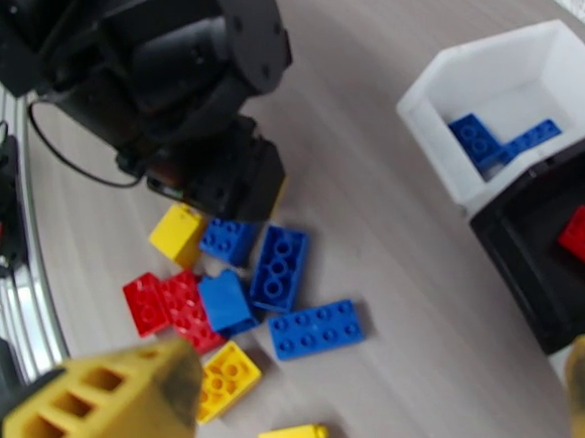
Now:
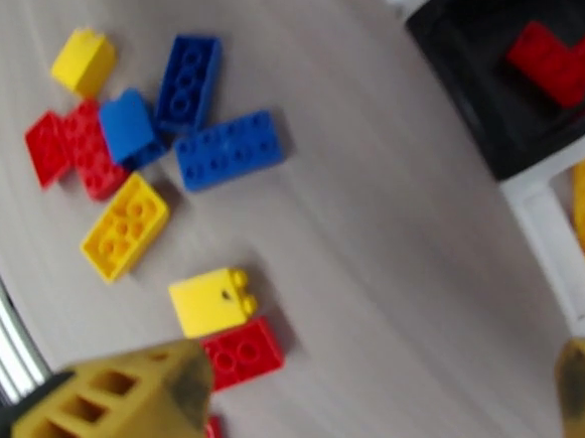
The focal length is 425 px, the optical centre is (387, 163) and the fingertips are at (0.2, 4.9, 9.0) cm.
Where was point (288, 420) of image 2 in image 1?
out of view
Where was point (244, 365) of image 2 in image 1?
out of view
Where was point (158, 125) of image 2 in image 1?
[253, 303]
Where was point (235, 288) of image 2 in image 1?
out of view
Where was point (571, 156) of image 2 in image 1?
out of view
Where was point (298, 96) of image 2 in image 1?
[379, 286]
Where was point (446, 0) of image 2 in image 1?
[504, 202]
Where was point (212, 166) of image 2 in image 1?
[303, 343]
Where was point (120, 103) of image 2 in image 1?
[218, 280]
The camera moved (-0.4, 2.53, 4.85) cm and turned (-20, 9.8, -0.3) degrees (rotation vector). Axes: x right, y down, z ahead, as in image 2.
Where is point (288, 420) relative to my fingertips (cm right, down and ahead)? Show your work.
Match in image 1: out of view, so can't triangulate
Depth by eye ≈ 22.5 cm
Right of the camera ≈ -6.3 cm
Down from the camera ≈ 16.4 cm
Offset = (right, down, depth) − fingertips = (-6.3, 16.4, 22.5) − (0.2, 4.9, 9.0) = (-6.5, 11.5, 13.5) cm
Would the fingertips close on that exact spot? no
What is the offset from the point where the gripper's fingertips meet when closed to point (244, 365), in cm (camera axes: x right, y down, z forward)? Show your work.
Match in image 1: out of view, so can't triangulate
Depth by eye ≈ 21.1 cm
Right of the camera ≈ -8.3 cm
Down from the camera ≈ 11.6 cm
Offset = (right, down, depth) − fingertips = (-8.3, 11.6, 21.1) − (0.2, 4.9, 9.0) = (-8.5, 6.7, 12.1) cm
Would the fingertips close on that exact spot? no
